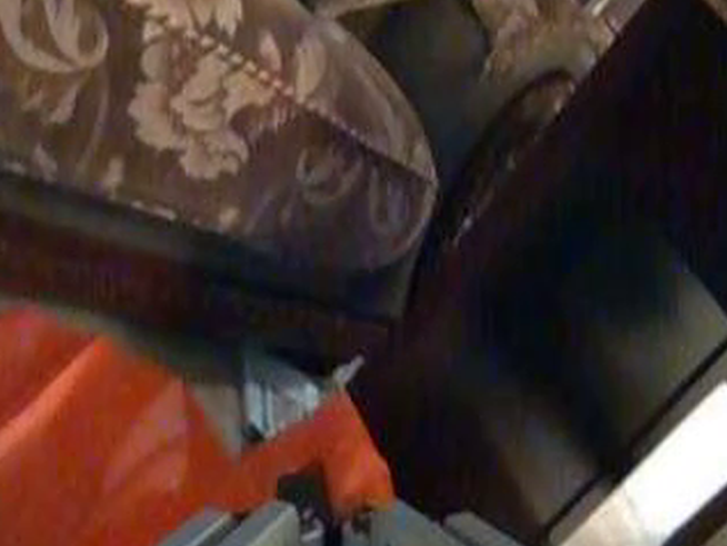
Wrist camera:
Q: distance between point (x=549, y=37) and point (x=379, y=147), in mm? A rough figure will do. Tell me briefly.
Estimated: 393 millimetres.
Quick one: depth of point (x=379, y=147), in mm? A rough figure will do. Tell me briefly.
Roughly 1096 millimetres from the viewpoint.
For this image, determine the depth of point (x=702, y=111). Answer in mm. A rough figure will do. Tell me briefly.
Estimated at 644 millimetres.
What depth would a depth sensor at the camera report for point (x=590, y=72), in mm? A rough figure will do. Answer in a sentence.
It's about 695 millimetres away.
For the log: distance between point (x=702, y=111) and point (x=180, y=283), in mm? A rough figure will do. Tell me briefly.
Around 728 millimetres, point to point.
